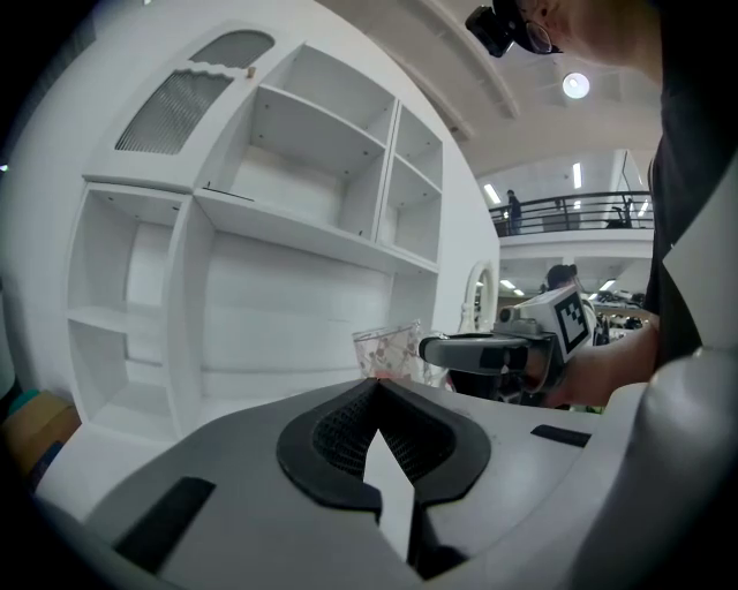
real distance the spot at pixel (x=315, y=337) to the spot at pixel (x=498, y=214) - 470.6 centimetres
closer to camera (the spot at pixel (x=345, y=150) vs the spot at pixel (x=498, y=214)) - The spot at pixel (x=345, y=150)
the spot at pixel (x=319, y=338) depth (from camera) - 60.8 centimetres
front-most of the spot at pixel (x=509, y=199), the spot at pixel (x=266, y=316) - The spot at pixel (x=266, y=316)
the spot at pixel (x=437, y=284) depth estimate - 60.1 centimetres
